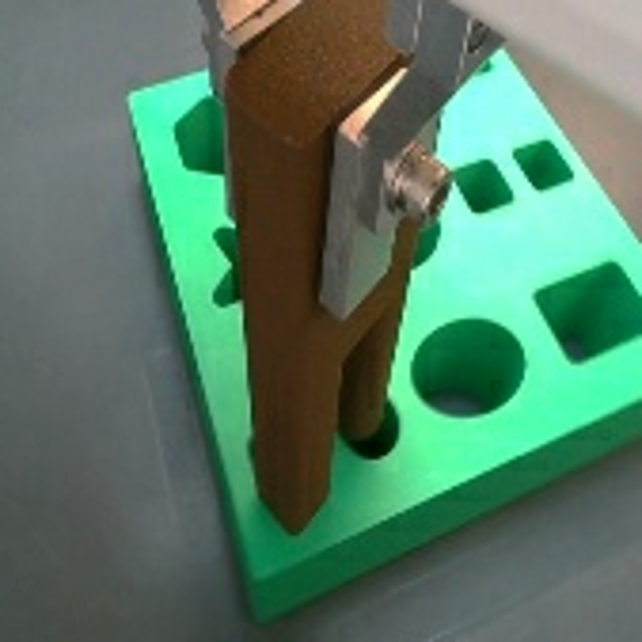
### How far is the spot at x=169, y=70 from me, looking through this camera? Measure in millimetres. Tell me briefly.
The camera sees the spot at x=169, y=70 at a depth of 433 mm.

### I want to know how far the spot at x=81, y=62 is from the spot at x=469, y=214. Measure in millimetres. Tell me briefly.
The distance of the spot at x=81, y=62 from the spot at x=469, y=214 is about 294 mm.

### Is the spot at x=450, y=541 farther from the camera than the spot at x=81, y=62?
no

